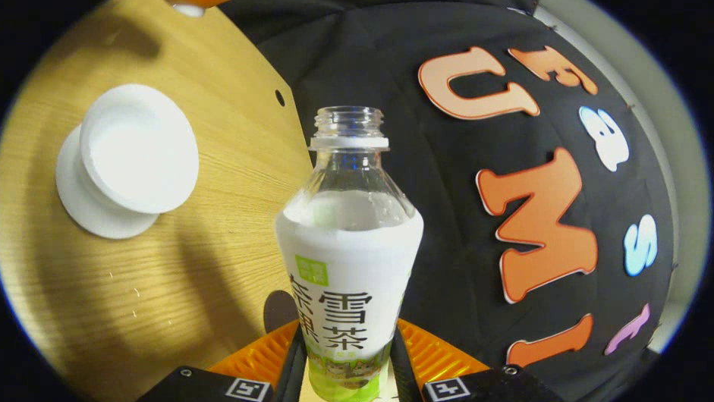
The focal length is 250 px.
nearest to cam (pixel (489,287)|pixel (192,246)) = Pixel (192,246).
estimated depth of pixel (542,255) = 0.454 meters.
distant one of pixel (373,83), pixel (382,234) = Pixel (373,83).
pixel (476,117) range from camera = 0.553 meters.
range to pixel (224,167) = 0.283 meters.
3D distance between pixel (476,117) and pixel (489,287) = 0.483 meters.
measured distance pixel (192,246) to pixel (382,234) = 0.198 meters.
